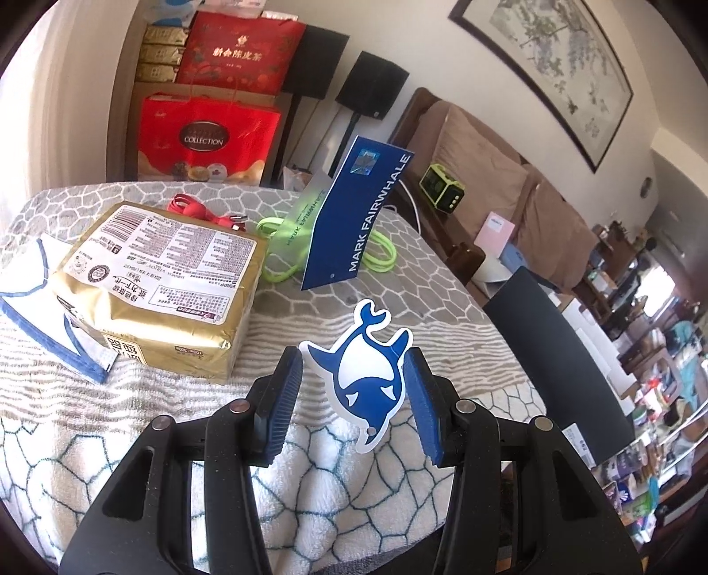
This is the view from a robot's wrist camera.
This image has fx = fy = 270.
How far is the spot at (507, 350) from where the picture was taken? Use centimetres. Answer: 29.9 centimetres
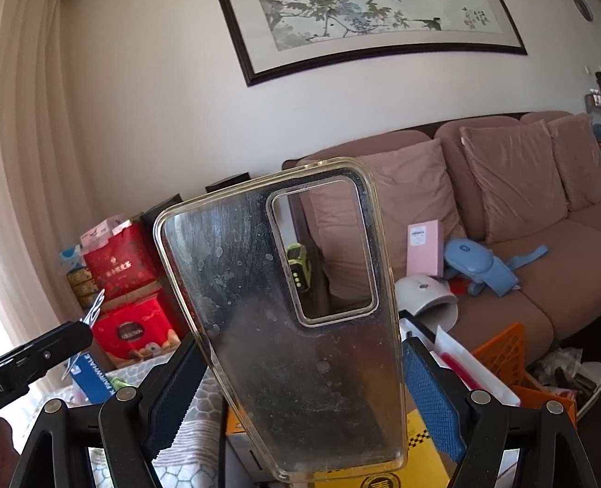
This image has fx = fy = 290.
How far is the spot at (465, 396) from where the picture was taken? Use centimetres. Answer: 7.0 centimetres
